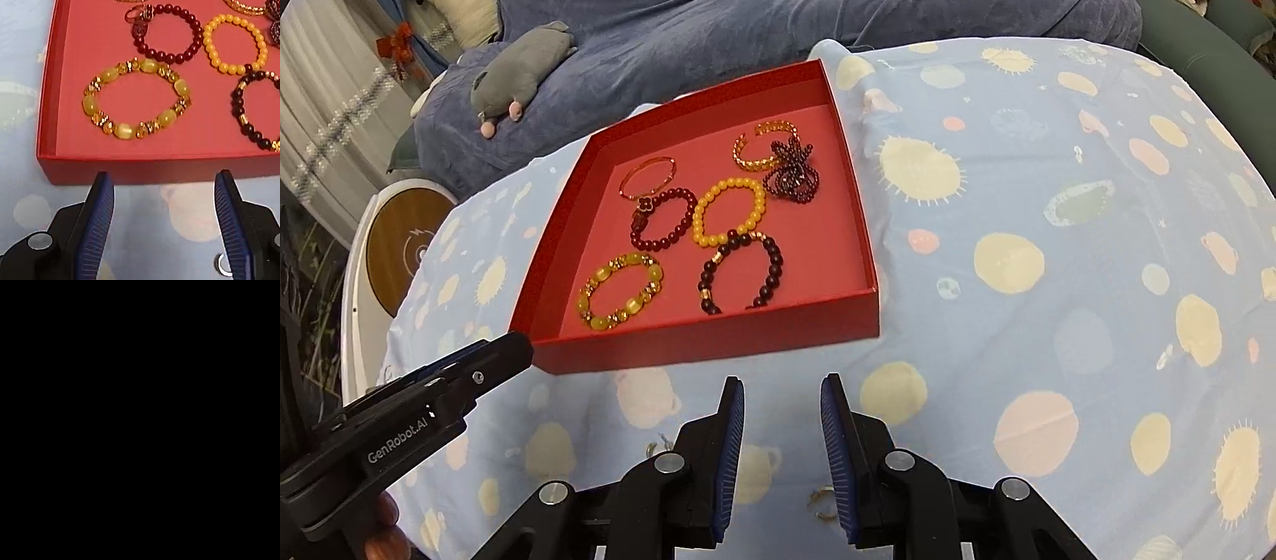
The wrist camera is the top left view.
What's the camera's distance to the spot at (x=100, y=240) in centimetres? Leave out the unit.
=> 10.3
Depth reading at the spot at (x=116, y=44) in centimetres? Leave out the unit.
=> 25.4
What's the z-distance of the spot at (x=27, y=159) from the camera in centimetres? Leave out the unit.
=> 21.0
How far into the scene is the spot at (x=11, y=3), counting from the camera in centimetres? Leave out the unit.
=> 26.3
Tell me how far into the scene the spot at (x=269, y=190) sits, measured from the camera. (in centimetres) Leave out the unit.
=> 21.6
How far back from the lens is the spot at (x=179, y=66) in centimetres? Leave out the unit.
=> 25.2
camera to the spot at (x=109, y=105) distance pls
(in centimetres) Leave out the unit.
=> 23.1
